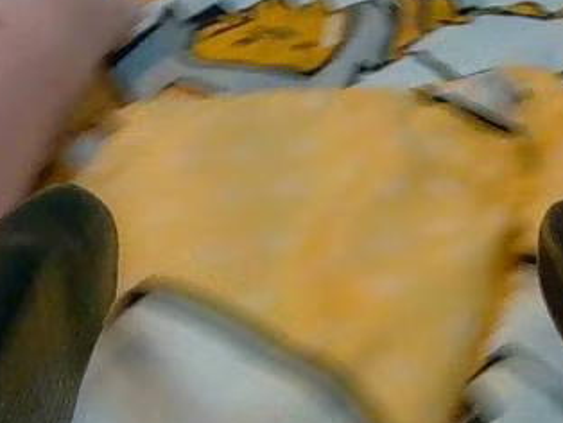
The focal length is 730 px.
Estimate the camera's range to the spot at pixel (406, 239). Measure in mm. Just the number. 249
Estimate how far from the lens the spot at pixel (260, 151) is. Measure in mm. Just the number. 294
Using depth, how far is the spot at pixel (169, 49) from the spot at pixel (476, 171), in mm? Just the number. 239
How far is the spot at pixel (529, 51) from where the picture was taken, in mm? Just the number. 433
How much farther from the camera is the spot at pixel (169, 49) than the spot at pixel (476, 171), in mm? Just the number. 172
